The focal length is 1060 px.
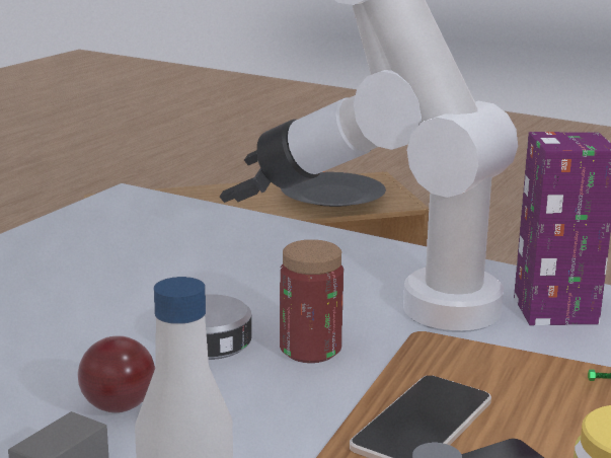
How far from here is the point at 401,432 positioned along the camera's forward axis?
0.890 m

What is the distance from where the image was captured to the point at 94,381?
2.968 ft

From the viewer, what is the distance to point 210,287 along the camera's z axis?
1194 mm

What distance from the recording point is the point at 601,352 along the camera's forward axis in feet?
3.455

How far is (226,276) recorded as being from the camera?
122.4 centimetres

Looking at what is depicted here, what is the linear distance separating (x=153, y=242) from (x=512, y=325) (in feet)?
1.528

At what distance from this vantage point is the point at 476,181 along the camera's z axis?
1038 mm

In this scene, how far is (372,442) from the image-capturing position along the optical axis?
0.876 meters

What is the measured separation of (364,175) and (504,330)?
3.821ft

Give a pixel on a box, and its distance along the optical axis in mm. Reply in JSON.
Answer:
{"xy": [565, 227], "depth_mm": 1070}

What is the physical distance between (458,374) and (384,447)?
6.38 inches

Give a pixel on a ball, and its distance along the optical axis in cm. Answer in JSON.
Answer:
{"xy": [116, 374], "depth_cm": 90.2}

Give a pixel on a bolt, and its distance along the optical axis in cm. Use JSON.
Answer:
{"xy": [605, 375], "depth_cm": 99.0}

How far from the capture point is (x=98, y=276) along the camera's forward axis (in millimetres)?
1220

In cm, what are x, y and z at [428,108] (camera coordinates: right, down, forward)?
(12.2, -12.0, 104.9)

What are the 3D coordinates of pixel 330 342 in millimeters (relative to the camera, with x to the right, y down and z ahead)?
(24, 110, 1020)

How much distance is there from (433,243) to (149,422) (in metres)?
0.519
